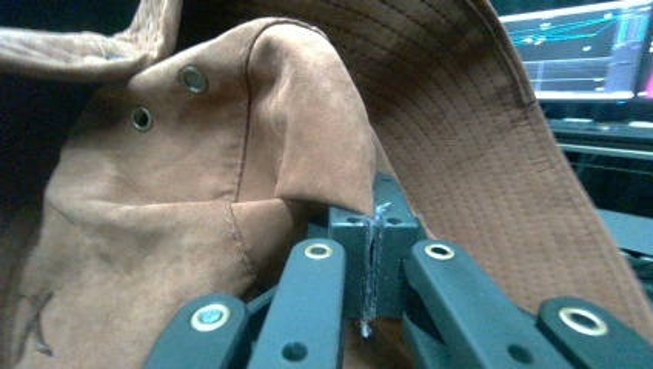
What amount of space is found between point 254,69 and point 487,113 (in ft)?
0.446

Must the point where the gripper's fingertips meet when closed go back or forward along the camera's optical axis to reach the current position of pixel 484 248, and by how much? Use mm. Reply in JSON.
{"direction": "forward", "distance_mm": 74}

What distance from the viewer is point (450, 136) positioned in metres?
0.197

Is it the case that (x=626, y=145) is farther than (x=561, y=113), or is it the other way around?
(x=561, y=113)

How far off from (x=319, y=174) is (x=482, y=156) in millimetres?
133

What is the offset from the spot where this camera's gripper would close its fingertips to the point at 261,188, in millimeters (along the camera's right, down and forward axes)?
(-31, -5, 3)

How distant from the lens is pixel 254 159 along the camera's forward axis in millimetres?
119

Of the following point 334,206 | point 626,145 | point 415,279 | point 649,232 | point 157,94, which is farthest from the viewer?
point 649,232

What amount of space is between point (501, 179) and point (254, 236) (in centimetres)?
14.8

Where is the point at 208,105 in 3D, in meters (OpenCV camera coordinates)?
(-0.044, -0.030, 0.126)

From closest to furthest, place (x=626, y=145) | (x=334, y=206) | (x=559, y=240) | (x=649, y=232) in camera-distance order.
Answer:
(x=334, y=206) → (x=559, y=240) → (x=626, y=145) → (x=649, y=232)

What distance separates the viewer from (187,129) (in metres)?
0.132

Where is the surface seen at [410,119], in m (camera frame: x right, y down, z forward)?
(0.052, -0.040, 0.205)

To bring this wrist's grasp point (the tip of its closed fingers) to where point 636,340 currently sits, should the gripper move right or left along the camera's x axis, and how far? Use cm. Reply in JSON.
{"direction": "right", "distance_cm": 3.9}

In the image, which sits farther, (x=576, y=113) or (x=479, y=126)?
(x=576, y=113)

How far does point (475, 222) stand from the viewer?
0.190m

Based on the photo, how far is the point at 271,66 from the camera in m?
0.109

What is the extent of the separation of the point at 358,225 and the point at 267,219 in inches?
1.21

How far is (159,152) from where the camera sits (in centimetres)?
13.3

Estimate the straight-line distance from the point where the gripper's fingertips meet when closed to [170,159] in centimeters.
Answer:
7.5

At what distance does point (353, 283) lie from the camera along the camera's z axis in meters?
0.084

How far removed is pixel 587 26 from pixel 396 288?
166.7cm

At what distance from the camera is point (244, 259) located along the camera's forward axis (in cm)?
9.8

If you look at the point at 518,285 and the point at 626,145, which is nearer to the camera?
the point at 518,285

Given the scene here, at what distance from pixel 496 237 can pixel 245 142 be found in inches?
5.72

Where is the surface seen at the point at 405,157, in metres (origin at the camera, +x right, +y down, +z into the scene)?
(0.050, -0.017, 0.209)

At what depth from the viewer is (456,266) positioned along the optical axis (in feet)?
0.224
